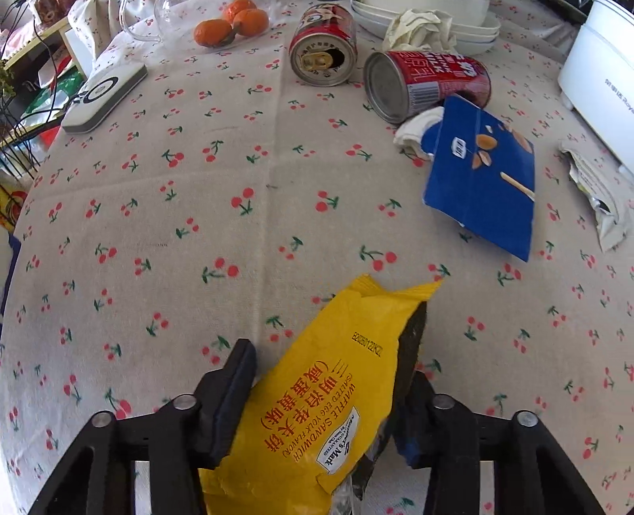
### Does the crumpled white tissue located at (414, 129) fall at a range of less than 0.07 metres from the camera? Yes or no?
no

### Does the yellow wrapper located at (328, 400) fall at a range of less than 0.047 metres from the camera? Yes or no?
no

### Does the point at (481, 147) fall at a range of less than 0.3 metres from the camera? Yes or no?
yes

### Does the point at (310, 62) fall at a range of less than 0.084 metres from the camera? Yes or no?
no

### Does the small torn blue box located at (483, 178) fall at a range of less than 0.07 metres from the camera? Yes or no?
no

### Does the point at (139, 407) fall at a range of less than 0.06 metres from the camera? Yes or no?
no

